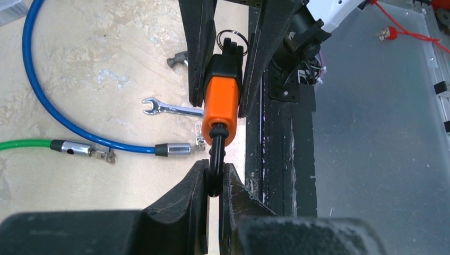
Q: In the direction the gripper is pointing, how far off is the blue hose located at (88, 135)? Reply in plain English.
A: Approx. 0.161 m.
